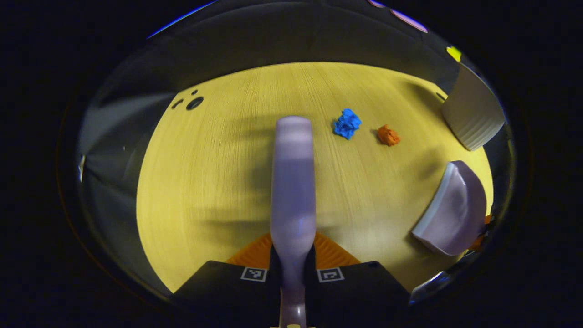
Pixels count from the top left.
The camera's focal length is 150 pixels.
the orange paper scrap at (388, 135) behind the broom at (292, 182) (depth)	7.3 cm.
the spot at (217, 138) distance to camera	22.1 cm.
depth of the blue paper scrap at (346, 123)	19.6 cm.
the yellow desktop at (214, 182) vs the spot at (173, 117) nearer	The yellow desktop at (214, 182).
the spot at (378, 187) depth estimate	17.5 cm.
